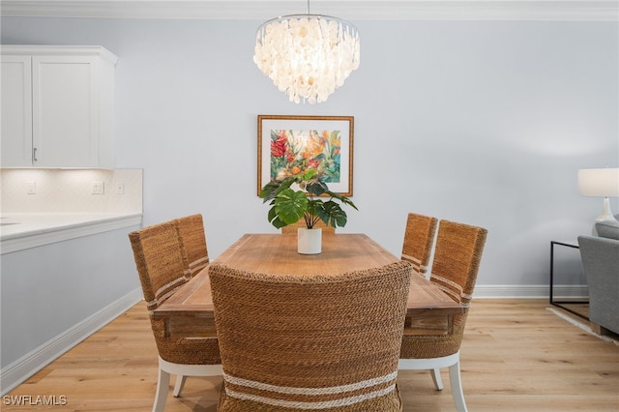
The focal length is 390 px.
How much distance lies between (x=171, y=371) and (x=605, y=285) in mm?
2849

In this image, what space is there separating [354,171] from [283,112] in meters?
0.88

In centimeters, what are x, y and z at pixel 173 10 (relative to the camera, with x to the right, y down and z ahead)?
(-126, -182, 362)

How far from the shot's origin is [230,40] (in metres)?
3.68

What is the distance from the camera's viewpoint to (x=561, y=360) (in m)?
2.45

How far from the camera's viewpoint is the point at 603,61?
3.74 meters

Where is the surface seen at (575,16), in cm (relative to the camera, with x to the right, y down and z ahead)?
(252, -179, 369)

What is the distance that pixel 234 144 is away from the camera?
3.71m

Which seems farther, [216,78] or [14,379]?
[216,78]

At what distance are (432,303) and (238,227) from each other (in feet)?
8.99

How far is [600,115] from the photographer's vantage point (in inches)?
148

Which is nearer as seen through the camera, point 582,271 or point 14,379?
point 14,379

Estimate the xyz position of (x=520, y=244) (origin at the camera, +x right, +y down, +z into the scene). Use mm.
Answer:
(2062, 373, 3797)

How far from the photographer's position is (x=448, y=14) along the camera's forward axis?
366 cm

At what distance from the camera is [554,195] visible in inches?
149

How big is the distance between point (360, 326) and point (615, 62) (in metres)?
4.35

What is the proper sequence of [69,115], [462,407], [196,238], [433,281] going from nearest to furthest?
[462,407]
[433,281]
[196,238]
[69,115]

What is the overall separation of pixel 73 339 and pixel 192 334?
1.60m

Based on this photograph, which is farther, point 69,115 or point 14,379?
point 69,115

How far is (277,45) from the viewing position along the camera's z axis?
2141 mm

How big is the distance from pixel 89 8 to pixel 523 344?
4574mm

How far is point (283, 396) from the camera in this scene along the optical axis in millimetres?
927

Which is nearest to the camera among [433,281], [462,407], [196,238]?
[462,407]
